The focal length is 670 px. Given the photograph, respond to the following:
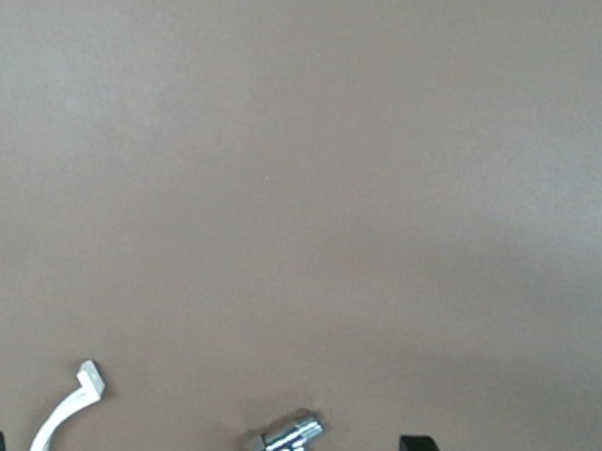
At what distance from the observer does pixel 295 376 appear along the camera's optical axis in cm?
52.6

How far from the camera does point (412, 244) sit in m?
0.519

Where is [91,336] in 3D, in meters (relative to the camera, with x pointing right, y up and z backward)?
(-0.167, -0.089, -0.518)

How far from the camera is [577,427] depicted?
0.538 metres

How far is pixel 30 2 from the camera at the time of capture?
49.0 cm

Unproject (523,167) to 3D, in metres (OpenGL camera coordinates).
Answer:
(0.167, 0.044, -0.516)

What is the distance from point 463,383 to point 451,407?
0.84 inches

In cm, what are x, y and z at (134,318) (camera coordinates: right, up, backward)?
(-13.2, -7.3, -51.7)

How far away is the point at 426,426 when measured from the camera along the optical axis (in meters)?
0.533

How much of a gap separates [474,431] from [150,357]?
26.2 centimetres

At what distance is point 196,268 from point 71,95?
6.50 inches

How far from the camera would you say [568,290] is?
20.73 inches

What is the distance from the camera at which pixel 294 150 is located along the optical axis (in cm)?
50.8

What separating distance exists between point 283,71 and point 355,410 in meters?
0.270

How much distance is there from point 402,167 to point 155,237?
0.197m

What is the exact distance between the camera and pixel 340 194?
51.3 centimetres

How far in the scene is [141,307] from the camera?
0.517 meters

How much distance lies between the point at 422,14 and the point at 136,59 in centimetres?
21.7
